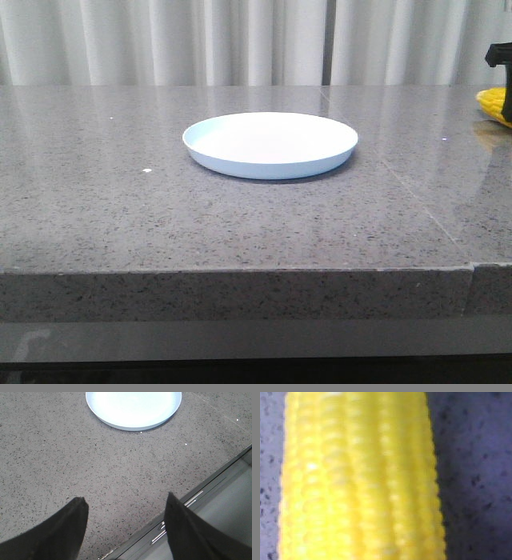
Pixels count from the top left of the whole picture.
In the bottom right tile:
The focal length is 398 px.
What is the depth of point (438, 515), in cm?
10.8
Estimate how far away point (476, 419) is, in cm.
14.2
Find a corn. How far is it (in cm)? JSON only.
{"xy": [360, 535], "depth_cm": 9.4}
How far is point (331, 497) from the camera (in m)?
0.096
